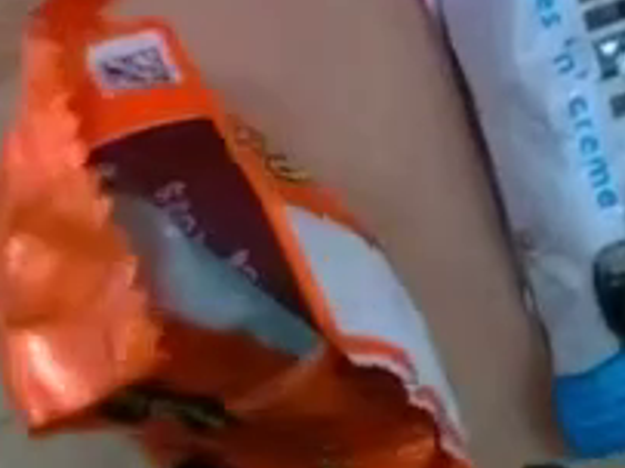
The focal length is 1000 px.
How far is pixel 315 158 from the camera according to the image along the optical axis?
123 millimetres

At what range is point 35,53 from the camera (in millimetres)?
96

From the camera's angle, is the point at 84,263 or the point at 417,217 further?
the point at 417,217

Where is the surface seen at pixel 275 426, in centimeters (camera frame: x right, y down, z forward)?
(-0.4, 1.8, 9.2)

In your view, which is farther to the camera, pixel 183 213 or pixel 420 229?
pixel 420 229

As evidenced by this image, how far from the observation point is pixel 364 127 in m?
0.123

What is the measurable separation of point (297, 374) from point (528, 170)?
0.043 m

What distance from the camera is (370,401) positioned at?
3.60 inches

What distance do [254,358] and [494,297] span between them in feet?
0.142

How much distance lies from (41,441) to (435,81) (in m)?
0.065

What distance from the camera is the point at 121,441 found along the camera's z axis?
120mm

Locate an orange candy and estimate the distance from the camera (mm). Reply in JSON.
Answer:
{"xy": [213, 324], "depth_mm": 88}

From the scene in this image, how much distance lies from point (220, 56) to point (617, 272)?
0.053 m

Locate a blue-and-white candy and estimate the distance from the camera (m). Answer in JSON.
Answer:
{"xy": [598, 109], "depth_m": 0.116}

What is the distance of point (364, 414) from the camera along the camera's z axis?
0.301ft

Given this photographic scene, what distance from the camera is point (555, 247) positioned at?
117 millimetres

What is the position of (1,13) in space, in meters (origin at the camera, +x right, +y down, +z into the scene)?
(-0.038, -0.026, 0.123)

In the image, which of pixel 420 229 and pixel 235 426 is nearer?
pixel 235 426

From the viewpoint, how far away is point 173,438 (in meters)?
0.096
